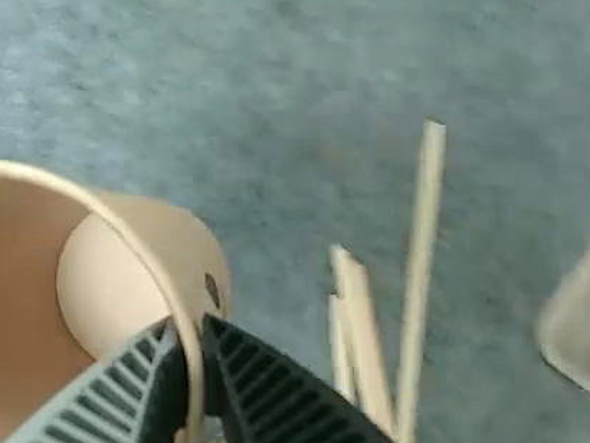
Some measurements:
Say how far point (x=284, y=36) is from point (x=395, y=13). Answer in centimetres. 4.7
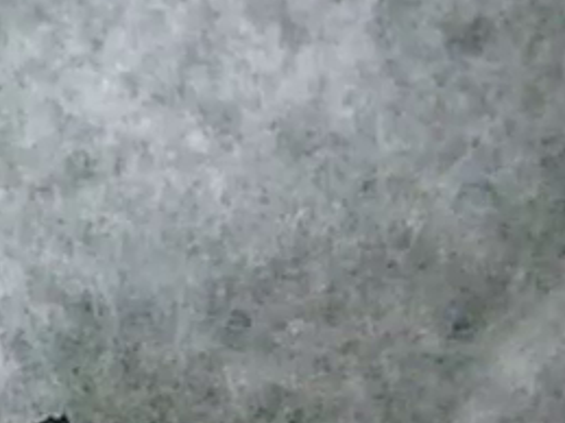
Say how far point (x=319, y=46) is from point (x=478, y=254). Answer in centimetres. 3.3
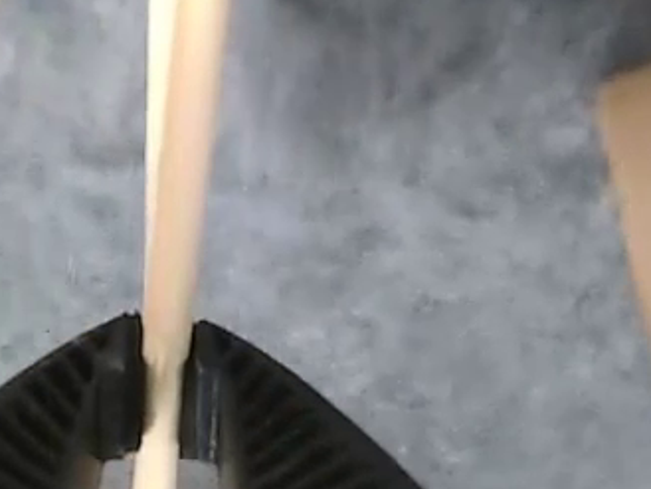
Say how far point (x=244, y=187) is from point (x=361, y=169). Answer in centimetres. 2.0
